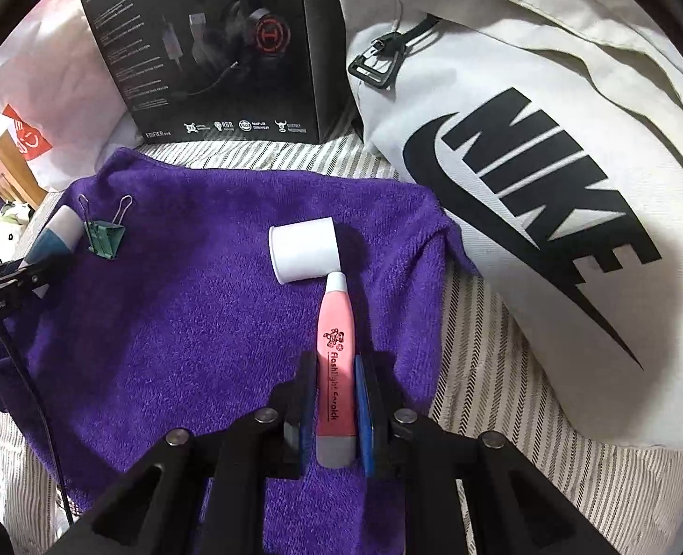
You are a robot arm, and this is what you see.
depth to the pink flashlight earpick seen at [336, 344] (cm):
11.9
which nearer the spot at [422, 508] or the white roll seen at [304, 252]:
spot at [422, 508]
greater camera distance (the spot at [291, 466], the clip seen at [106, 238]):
clip seen at [106, 238]
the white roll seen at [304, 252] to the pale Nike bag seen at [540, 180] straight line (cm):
10.5
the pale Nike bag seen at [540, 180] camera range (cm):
8.1
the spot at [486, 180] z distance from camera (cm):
10.2
